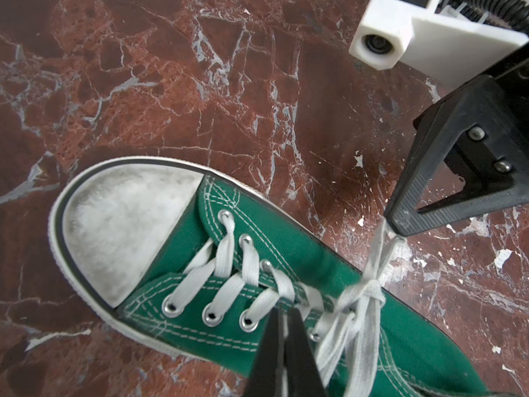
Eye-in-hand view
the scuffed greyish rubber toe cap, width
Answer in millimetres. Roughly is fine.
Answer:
47 millimeters.
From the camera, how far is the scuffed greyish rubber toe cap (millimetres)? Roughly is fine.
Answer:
120 millimeters.
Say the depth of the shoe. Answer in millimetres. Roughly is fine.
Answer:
123 millimeters.
